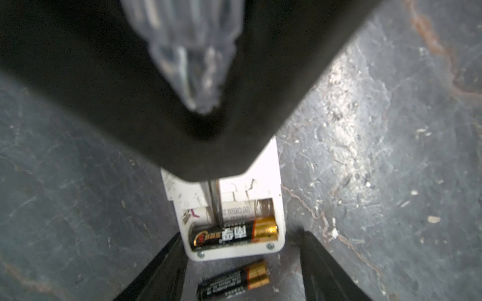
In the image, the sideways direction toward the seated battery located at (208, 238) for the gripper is left.
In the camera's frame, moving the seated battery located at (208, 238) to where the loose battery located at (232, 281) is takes 1.2 centimeters right, 2.6 centimeters down and 0.6 centimeters forward.
